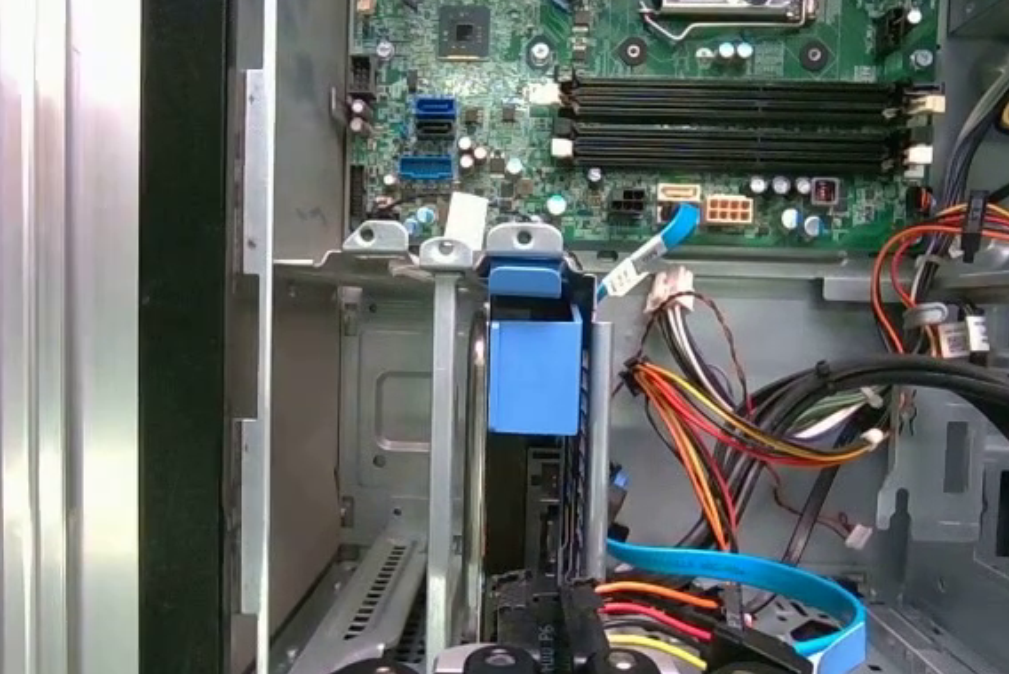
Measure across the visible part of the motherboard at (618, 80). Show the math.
True size ~ 24.7 cm
Endpoints: (349, 80), (935, 80)
Size in pixels = 935 - 349 = 586 px
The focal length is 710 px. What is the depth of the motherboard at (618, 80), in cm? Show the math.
Depth = focal length * true size / size in pixels = 710 * 24.7 / 586 = 29.9 cm
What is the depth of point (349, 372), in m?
0.33
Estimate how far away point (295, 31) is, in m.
0.24
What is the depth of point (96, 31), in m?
0.33
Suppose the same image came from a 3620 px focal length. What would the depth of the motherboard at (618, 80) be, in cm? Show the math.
Depth = focal length * true size / size in pixels = 3620 * 24.7 / 586 = 152.6 cm
